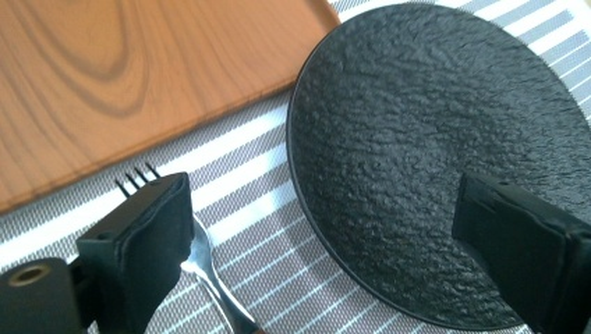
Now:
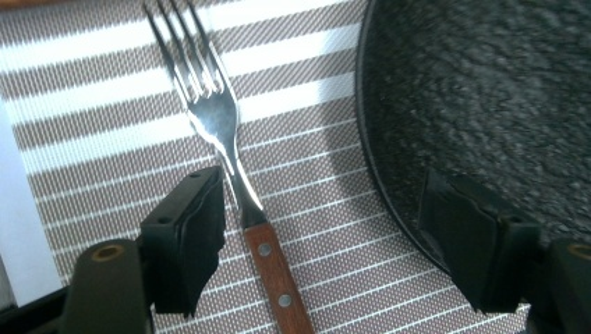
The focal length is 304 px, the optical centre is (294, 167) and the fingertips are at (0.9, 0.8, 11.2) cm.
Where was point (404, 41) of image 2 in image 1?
[324, 145]
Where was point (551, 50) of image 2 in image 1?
[433, 119]
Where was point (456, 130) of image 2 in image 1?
[389, 197]
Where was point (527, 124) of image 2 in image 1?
[441, 175]
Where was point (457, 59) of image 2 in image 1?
[369, 145]
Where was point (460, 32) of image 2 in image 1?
[363, 126]
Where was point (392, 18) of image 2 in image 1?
[308, 133]
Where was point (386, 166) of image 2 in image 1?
[343, 245]
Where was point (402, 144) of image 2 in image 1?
[349, 223]
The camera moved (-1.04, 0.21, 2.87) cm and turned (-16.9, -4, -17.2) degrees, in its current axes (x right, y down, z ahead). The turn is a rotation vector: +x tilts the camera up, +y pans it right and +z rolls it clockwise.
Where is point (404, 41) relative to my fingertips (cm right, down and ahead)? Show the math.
In image 1: (324, 145)
Lens distortion: small
With the camera's turn undone = (324, 145) rotated by (16.9, 4, 17.2) degrees = (368, 65)
Shift in x = 368 − 404 = -36 px
Pixels from centre = 368 − 294 = 74 px
Depth = (focal length × move right − pixels from centre × move ahead) / shift = (304 × (-1.04) − 74 × 2.87) / (-36) = (-316.16 − 212.38) / (-36) = -528.54 / (-36) = 14.7 cm
Right of the camera = (x − centre x) × depth / focal length = (404 − 294) × 14.7 / 304 = 5.3 cm
Down from the camera = (y − centre y) × depth / focal length = (41 − 167) × 14.7 / 304 = -6.1 cm
From the fingertips = (right, down, depth) − fingertips = (5.3, -6.1, 14.7) − (0.9, 0.8, 11.2) = (4.4, -6.9, 3.5) cm
Between the fingers? no
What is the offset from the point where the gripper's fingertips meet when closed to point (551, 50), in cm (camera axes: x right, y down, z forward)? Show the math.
In image 1: (433, 119)
Lens distortion: small
With the camera's turn undone = (433, 119) rotated by (16.9, 4, 17.2) degrees = (494, 71)
Shift in x = 494 − 551 = -57 px
Pixels from centre = 494 − 294 = 200 px
Depth = (focal length × move right − pixels from centre × move ahead) / shift = (304 × (-1.04) − 200 × 2.87) / (-57) = (-316.16 − 574) / (-57) = -890.16 / (-57) = 15.6 cm
Right of the camera = (x − centre x) × depth / focal length = (551 − 294) × 15.6 / 304 = 13.2 cm
Down from the camera = (y − centre y) × depth / focal length = (50 − 167) × 15.6 / 304 = -6.0 cm
From the fingertips = (right, down, depth) − fingertips = (13.2, -6.0, 15.6) − (0.9, 0.8, 11.2) = (12.3, -6.8, 4.4) cm
Between the fingers? no
